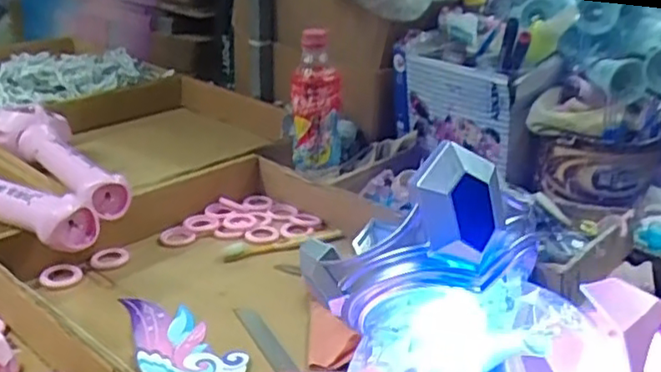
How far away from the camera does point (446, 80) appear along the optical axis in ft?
2.500

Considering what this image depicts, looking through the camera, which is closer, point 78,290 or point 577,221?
point 78,290

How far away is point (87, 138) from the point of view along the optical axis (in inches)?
38.88

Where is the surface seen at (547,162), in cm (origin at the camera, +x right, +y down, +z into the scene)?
(25.7, -2.8, 76.9)

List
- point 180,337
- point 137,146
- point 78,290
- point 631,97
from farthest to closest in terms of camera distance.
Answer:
point 137,146 > point 631,97 > point 78,290 > point 180,337

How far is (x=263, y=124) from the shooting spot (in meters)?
0.962

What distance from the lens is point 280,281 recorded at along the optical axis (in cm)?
62.0

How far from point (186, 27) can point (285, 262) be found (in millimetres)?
728

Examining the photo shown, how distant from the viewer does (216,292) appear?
0.605m

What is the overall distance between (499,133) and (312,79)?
0.236 meters

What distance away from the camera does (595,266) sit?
64.5 cm

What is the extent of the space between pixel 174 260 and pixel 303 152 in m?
0.211

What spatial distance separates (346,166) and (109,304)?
36.7 cm

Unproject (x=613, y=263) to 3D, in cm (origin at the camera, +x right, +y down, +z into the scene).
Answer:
(29.0, 8.0, 66.4)

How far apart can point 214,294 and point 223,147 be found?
0.436 metres

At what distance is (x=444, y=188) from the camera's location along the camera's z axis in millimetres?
155

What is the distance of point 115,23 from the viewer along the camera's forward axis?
1.211 metres

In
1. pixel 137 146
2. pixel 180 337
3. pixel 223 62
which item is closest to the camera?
pixel 180 337

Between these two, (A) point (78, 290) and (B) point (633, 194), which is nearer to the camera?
(A) point (78, 290)

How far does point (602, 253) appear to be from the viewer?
647 mm

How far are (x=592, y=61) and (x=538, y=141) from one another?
0.119 meters

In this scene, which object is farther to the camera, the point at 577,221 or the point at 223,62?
the point at 223,62

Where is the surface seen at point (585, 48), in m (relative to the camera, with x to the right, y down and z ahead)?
(0.315, -0.170, 0.802)
